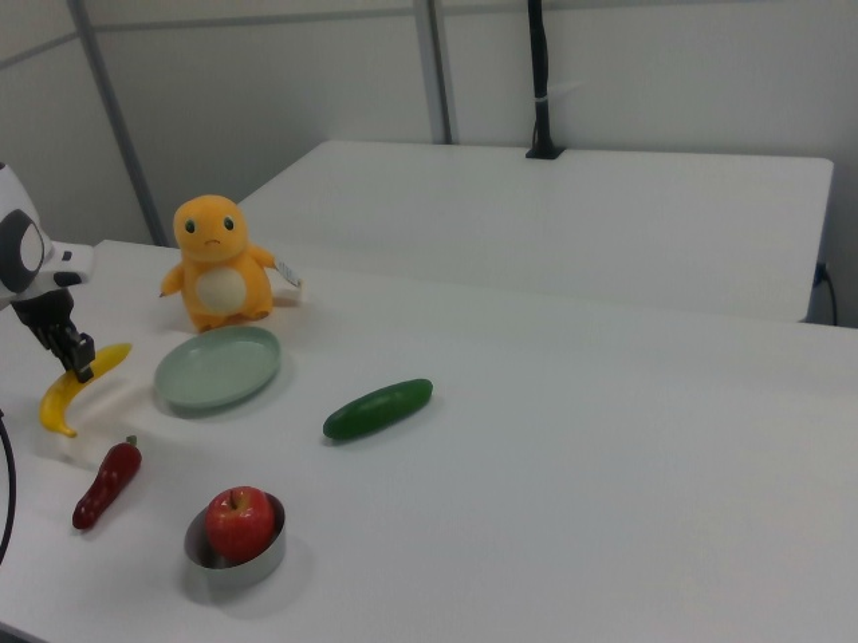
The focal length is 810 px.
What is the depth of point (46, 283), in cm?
108.1
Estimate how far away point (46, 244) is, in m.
1.080
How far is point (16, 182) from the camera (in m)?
1.024
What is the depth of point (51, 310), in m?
1.116
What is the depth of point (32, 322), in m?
1.117
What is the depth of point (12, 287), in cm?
97.2
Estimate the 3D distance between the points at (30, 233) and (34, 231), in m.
0.016
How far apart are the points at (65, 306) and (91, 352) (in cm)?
8.1
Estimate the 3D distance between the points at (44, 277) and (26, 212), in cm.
9.1
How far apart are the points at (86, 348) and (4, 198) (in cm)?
24.9
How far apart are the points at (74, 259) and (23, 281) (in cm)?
12.1
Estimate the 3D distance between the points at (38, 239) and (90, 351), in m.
0.208
